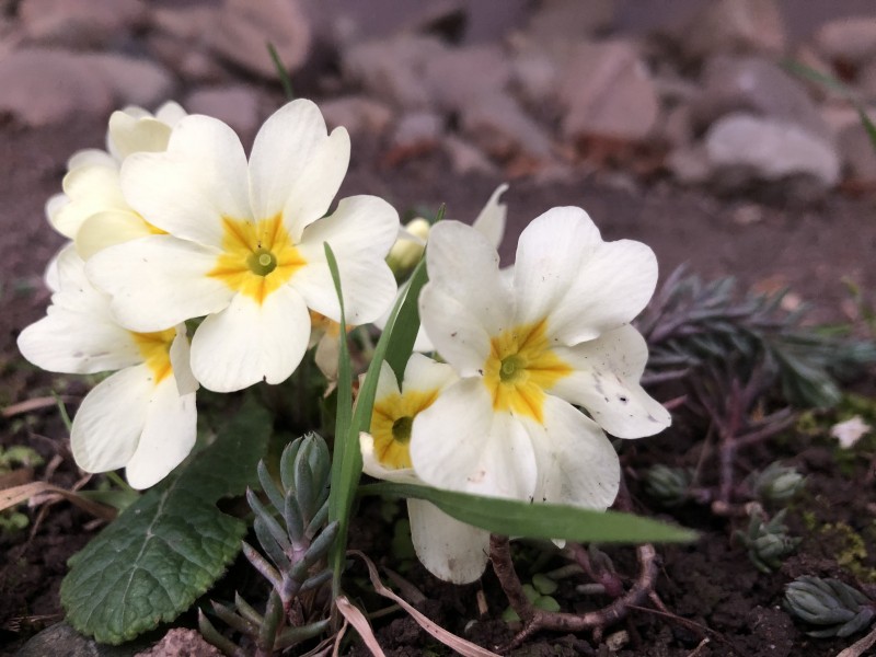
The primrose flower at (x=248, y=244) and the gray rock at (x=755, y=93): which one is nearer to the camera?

primrose flower

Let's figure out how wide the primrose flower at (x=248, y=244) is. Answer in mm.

32

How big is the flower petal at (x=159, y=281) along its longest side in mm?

17

